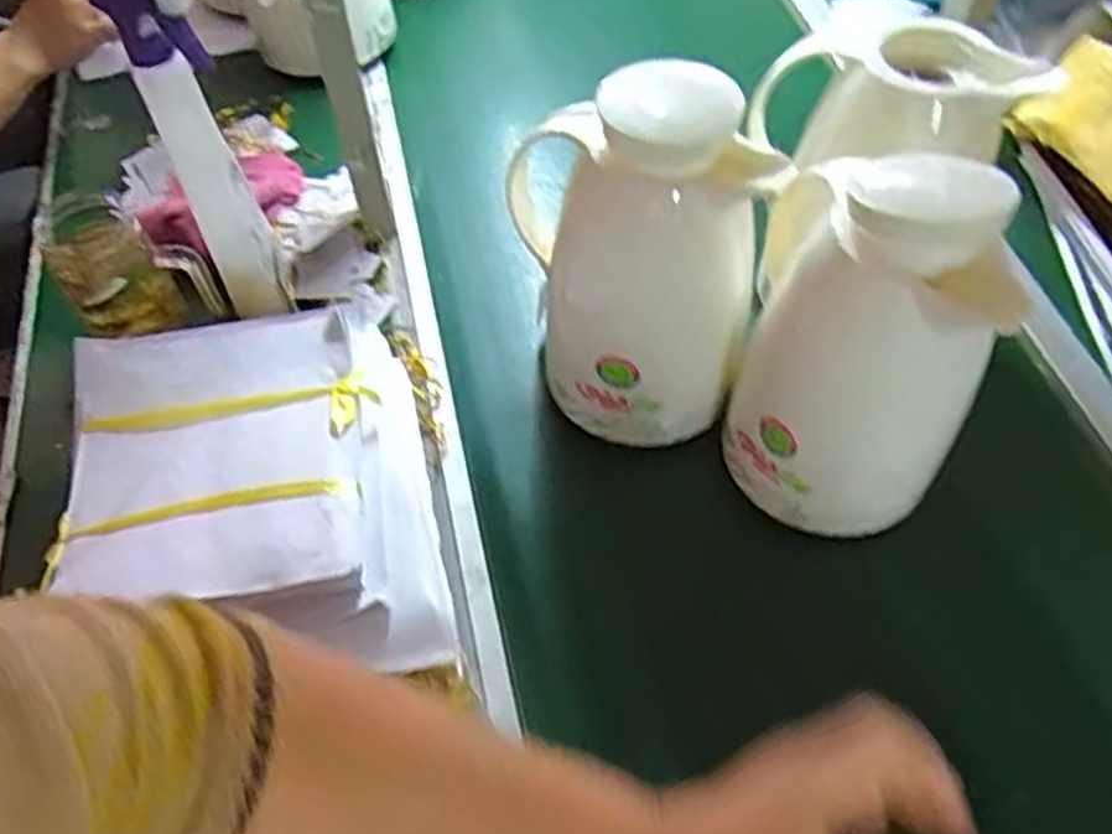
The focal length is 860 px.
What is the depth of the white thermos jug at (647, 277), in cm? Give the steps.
Opposite edges: (647, 59), (647, 448)
Actual span ~ 27.8 cm
Span in pixels = 448 - 59 = 389 px
Distance from the camera = focal length * actual span / span in pixels = 860 * 27.8 / 389 = 61.5 cm
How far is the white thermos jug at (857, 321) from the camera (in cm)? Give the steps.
Opposite edges: (876, 158), (876, 535)
Actual span ~ 25.1 cm
Span in pixels = 535 - 158 = 377 px
Distance from the camera = focal length * actual span / span in pixels = 860 * 25.1 / 377 = 57.3 cm
